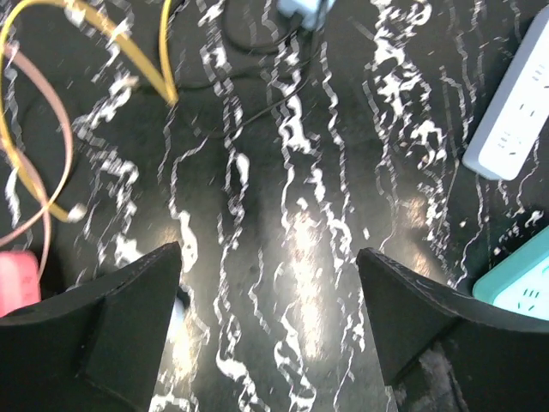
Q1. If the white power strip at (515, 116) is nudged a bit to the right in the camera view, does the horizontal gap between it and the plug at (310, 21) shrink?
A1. no

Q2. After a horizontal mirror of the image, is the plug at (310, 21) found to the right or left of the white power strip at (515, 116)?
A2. right

